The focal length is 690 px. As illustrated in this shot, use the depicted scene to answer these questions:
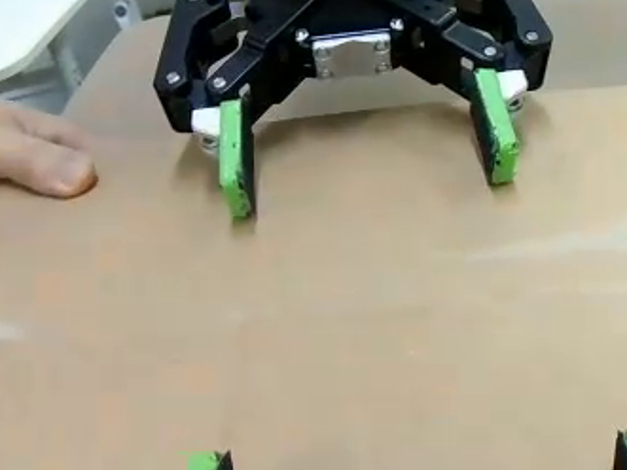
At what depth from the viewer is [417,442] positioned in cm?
15.1

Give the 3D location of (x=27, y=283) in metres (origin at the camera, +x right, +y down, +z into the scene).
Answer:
(-0.099, 0.016, 0.225)

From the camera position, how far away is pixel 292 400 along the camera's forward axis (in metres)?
0.167

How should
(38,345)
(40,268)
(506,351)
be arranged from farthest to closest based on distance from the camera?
(40,268) → (38,345) → (506,351)

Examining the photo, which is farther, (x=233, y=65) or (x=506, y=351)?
(x=233, y=65)

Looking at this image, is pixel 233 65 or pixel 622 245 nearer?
pixel 622 245

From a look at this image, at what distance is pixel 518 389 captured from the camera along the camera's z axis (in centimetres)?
15.8

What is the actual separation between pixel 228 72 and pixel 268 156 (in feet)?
0.136

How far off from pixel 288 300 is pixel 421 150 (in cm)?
9.3

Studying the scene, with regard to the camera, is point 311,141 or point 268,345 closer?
point 268,345

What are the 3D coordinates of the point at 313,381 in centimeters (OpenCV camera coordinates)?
(0.0, 3.7, 17.1)

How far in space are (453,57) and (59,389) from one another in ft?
0.596

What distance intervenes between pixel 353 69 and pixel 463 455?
167 mm

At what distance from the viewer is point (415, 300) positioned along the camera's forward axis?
19.3cm

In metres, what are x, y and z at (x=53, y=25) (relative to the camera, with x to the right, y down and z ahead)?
(-0.338, -0.269, 0.823)

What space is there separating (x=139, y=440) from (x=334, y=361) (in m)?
0.054

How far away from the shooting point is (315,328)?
0.186 metres

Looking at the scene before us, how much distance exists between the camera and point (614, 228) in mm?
200

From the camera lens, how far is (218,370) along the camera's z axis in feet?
0.588

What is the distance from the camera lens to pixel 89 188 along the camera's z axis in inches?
11.02

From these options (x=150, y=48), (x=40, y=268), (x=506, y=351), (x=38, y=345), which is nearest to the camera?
(x=506, y=351)

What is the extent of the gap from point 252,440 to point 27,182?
18.3cm

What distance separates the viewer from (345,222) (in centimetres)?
23.4
